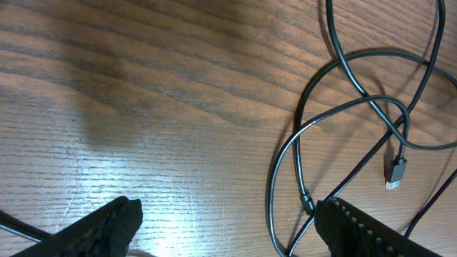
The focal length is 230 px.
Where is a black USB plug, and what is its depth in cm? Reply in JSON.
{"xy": [394, 175], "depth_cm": 24.6}
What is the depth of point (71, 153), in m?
0.136
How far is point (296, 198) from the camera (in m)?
0.208
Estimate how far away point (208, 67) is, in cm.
15.5
